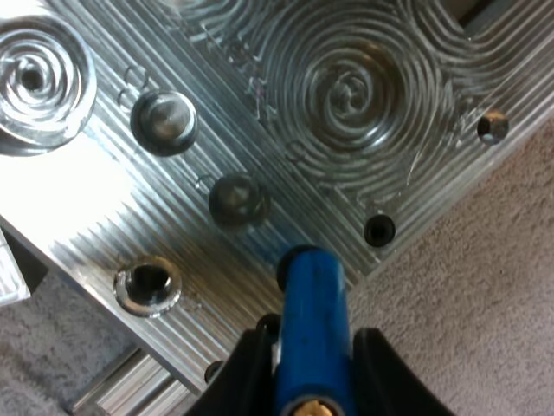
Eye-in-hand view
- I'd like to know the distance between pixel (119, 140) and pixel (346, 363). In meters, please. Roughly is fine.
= 0.09
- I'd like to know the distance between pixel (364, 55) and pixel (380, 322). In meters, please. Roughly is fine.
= 0.13
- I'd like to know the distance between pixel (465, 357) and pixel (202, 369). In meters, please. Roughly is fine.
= 0.14
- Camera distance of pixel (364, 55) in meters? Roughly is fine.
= 0.15
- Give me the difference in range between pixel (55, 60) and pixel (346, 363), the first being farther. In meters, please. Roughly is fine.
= 0.05
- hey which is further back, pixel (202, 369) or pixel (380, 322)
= pixel (380, 322)
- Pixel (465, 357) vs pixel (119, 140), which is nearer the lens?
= pixel (119, 140)
